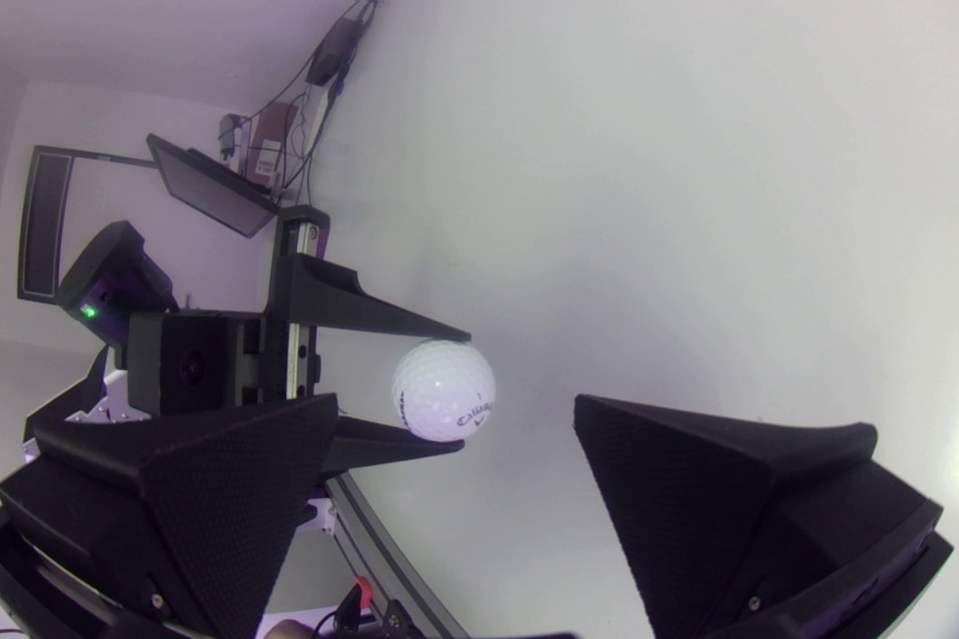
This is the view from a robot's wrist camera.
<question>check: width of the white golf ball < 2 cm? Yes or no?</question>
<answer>no</answer>
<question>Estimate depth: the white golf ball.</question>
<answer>14.7 cm</answer>
